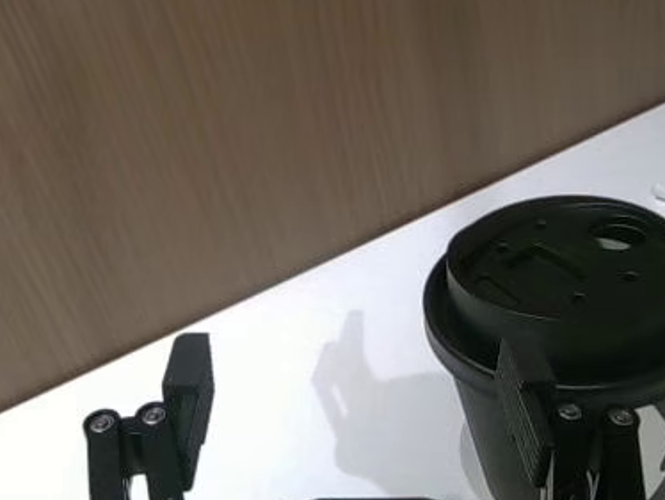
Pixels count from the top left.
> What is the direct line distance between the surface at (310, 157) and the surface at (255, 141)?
about 36 mm
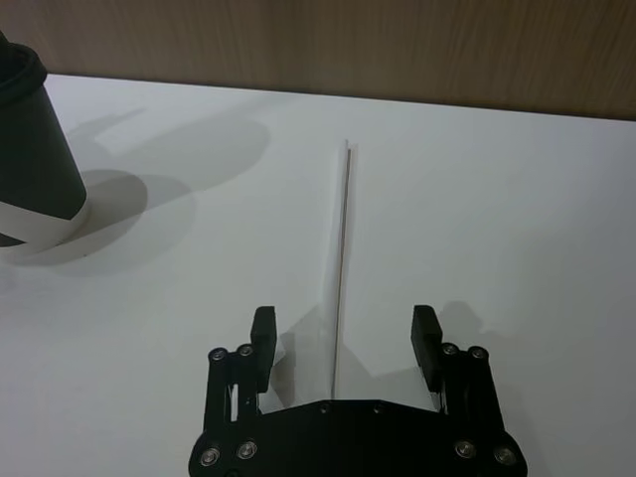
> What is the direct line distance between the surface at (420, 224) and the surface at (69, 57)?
about 403 mm
